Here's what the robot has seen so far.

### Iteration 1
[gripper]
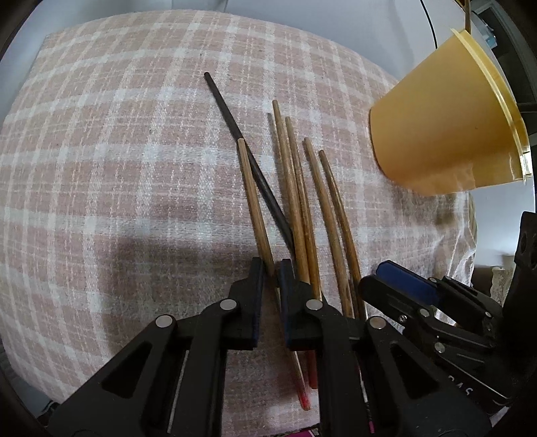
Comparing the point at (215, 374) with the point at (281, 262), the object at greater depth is the point at (281, 262).
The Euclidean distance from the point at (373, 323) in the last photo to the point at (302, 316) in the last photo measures 0.03 m.

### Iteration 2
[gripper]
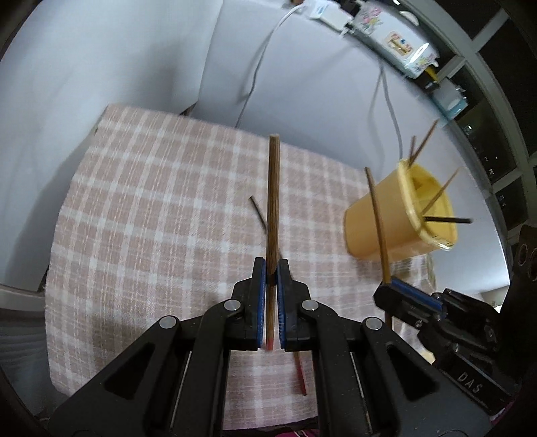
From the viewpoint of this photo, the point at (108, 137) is 0.23 m away.
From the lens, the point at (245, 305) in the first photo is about 0.08 m away.
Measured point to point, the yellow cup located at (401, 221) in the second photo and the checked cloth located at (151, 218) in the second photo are 0.31 m apart.
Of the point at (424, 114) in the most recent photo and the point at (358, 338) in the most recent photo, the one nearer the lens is the point at (358, 338) in the most recent photo.
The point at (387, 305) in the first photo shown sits 0.10 m from the camera.
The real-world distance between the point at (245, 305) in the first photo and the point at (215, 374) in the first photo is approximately 0.04 m.
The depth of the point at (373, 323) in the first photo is 0.06 m.
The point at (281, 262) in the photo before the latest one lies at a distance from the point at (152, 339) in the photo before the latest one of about 0.08 m.
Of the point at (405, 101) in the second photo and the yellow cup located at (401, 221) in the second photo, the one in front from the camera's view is the yellow cup located at (401, 221) in the second photo.
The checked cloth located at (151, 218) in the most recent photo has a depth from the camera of 0.22 m.
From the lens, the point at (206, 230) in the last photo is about 0.24 m away.
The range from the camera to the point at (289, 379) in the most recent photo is 0.20 m.
